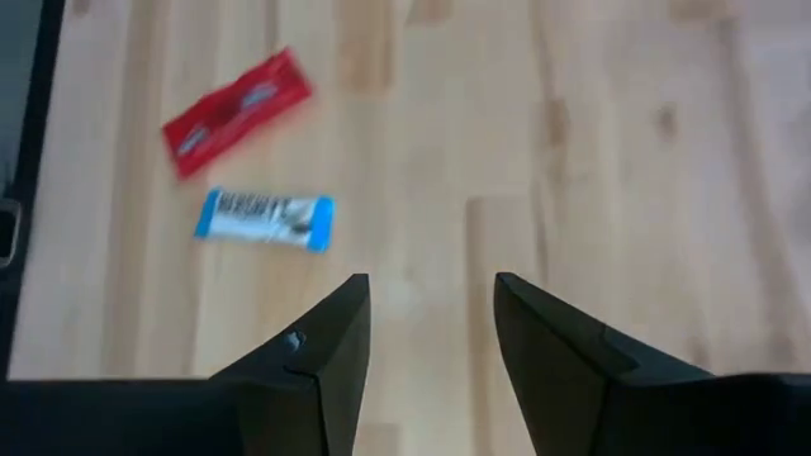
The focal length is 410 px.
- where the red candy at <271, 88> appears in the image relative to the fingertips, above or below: Above
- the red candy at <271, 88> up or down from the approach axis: Up
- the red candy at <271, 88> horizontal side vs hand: Left
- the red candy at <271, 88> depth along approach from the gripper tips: 8.2 inches
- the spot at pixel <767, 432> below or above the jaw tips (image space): Below
